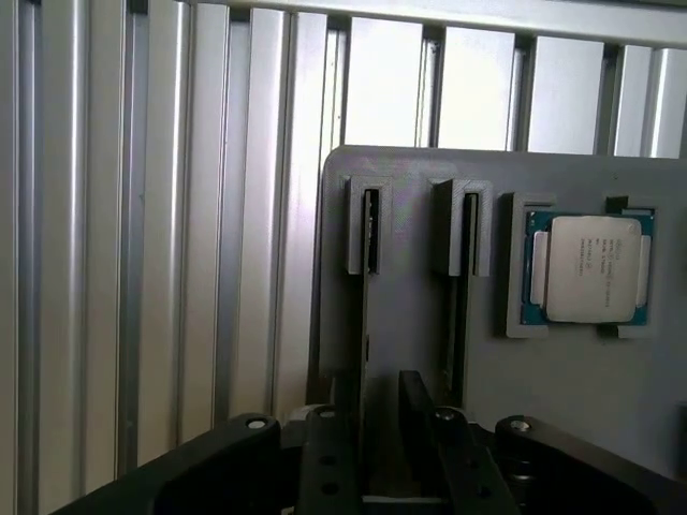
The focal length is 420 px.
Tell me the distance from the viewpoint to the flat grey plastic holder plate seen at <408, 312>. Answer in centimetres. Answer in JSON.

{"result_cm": 18}

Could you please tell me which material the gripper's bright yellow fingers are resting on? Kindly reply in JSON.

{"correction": "The gripper's fingers are black, not bright yellow."}

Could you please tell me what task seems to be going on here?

A gripper seems to be handling computer parts at a grey holder plate.

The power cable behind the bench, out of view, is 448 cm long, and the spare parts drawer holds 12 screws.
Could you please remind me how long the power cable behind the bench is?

The power cable behind the bench is 448 cm long.

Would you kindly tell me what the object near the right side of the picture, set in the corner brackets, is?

It is a computer processor with a silver metal lid.

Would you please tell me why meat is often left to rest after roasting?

Resting lets the juices settle back through the meat, so less is lost when it is carved.

